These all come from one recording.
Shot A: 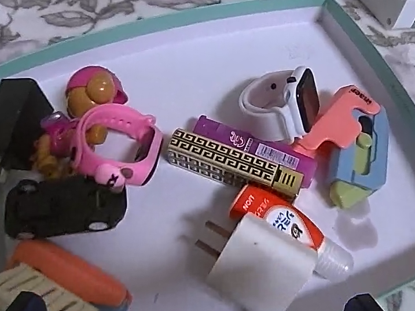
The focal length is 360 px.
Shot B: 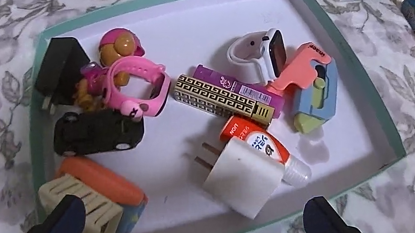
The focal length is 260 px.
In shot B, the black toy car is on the left.
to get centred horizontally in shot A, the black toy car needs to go right.
